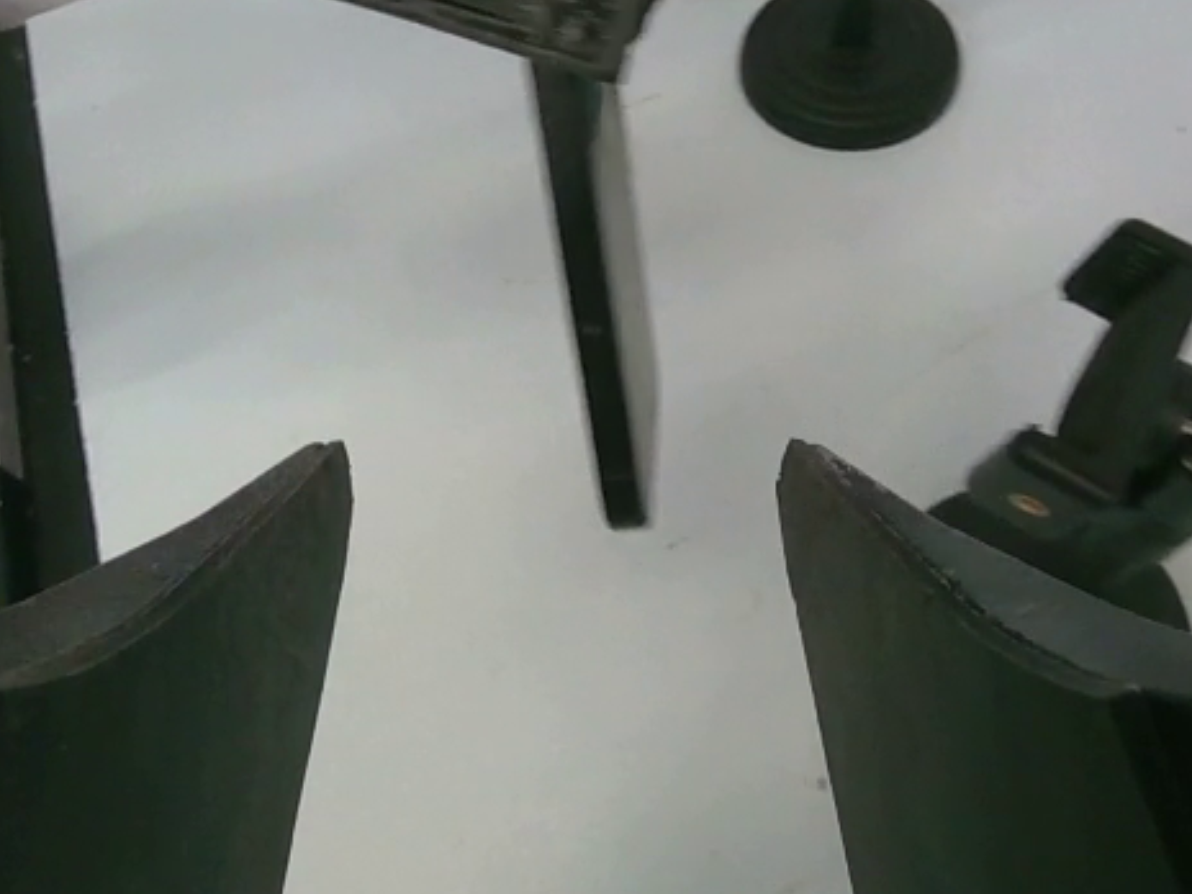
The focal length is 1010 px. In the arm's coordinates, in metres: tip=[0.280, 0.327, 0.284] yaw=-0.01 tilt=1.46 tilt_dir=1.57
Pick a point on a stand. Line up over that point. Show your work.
Stand: pixel (1139, 422)
Going straight down, the gripper lands at: (642, 776)
Gap right in the image ≈ 0.119 m
Gap up in the image ≈ 0.036 m
Image right, in the arm's axes = (cos(yaw), sin(yaw)) = (cos(-0.01), sin(-0.01)) = (1.000, -0.010)
Image up, in the arm's axes = (-sin(yaw), cos(yaw)) = (0.010, 1.000)
Move = gap right × image right + gap up × image up = 0.119 × (1.000, -0.010) + 0.036 × (0.010, 1.000) = (0.119, 0.035) m
Target = tip + move = (0.280, 0.327) + (0.119, 0.035) = (0.399, 0.362) m
Length of the move = √(0.119² + 0.035²) = 0.124 m
Already lined up (within 0.02 m)? 0.124 ≥ 0.02, so no
